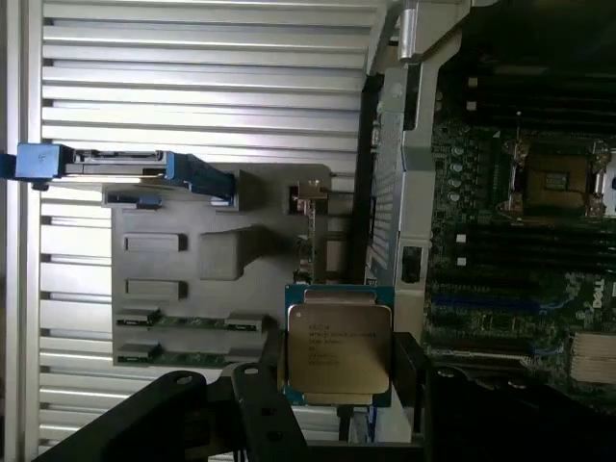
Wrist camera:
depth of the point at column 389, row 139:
25.9cm
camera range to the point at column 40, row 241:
39.3cm
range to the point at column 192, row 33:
37.0cm
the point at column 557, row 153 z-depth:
34.1cm
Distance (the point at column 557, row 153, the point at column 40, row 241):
51.6cm
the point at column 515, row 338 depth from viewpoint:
35.3cm
